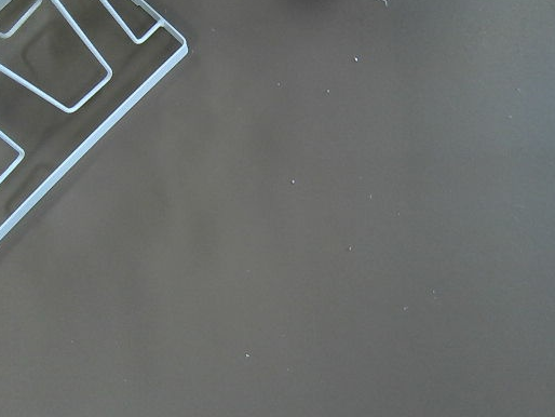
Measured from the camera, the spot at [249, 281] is 369 mm away.
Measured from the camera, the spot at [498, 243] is 386 mm away.
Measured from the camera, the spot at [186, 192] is 373 mm away.
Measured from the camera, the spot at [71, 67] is 377 mm away.
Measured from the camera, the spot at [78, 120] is 373 mm away.
